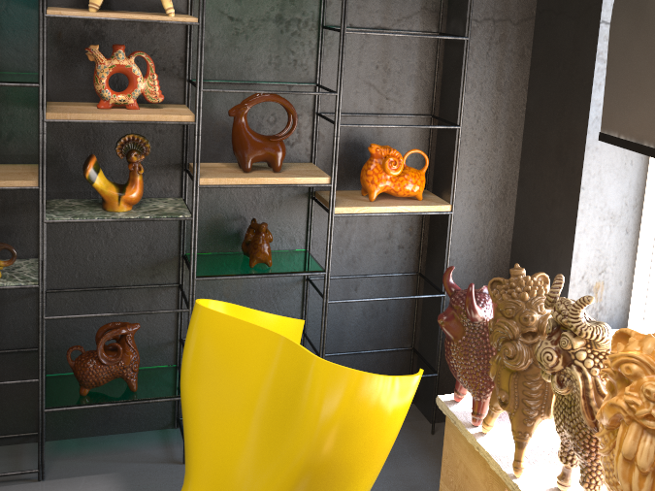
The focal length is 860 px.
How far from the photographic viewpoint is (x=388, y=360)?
3.74 metres

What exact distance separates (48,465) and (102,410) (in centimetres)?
28

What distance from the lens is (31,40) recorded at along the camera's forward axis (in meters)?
2.94

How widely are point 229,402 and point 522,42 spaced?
185 centimetres

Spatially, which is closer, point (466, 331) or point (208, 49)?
point (466, 331)

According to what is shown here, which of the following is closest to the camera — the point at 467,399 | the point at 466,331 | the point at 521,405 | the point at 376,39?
the point at 521,405

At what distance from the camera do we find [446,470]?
278cm

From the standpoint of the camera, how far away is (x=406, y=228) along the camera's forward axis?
11.7ft

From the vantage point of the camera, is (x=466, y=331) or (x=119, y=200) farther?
(x=119, y=200)

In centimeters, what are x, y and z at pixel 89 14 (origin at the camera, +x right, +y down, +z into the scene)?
(-76, -74, 272)

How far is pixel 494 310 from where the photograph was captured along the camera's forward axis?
2314 millimetres

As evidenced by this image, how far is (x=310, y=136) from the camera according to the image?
10.9ft

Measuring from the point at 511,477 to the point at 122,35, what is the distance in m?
1.95

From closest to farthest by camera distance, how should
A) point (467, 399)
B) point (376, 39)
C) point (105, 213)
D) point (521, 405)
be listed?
point (521, 405) → point (467, 399) → point (105, 213) → point (376, 39)

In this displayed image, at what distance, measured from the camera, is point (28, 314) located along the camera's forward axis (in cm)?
323

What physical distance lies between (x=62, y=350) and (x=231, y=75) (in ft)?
3.95

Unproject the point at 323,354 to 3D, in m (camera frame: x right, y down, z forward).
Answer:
(-0.01, 0.41, 3.33)

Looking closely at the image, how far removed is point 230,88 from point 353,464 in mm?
1588

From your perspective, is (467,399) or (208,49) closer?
(467,399)

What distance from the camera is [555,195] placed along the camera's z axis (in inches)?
126

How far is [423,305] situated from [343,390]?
1.68 meters

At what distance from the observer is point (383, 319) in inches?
145

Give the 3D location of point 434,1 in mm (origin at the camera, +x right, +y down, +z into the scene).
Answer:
(423, -967, 3316)
